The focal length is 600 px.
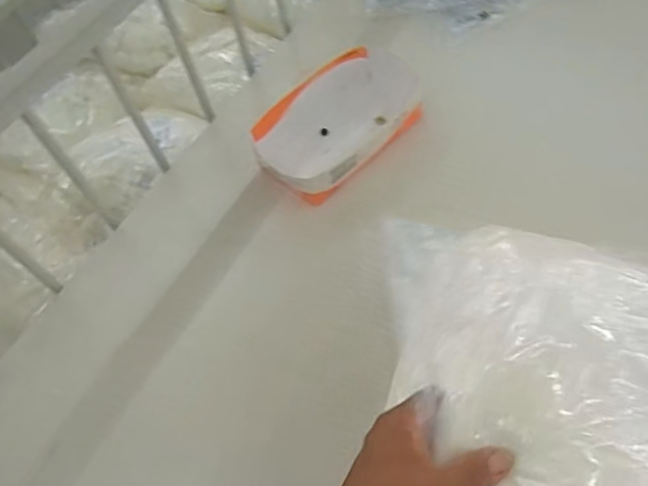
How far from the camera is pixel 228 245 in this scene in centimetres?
70.8

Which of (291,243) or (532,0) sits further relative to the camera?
(532,0)

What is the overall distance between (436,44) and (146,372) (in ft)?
1.87

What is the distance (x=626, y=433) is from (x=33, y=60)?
1.927 feet

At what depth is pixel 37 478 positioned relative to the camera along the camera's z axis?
1.973 ft

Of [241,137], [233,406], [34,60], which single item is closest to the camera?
[34,60]

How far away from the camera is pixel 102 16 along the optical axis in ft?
2.01

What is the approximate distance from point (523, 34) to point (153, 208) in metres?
0.56

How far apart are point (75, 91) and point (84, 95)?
0.02 metres

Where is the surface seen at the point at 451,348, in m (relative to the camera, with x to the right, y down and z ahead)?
(0.096, 0.078, 0.443)

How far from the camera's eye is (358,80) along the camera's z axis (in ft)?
2.58

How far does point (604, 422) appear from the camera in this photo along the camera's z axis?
0.41 meters

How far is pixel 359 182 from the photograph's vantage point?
72.7 cm

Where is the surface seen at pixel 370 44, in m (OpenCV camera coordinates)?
(0.068, -0.287, 0.837)

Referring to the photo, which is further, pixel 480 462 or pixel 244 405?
pixel 244 405

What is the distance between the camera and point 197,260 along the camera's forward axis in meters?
0.71

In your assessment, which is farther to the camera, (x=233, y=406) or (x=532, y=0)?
(x=532, y=0)

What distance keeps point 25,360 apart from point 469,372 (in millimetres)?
486

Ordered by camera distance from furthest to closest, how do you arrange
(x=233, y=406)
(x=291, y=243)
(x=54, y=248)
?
(x=54, y=248) → (x=291, y=243) → (x=233, y=406)

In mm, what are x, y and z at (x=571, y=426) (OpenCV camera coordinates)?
(170, 125, 405)

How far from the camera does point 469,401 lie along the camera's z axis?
412mm

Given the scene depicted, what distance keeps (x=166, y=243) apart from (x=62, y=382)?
0.596 ft

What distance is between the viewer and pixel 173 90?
4.157 feet
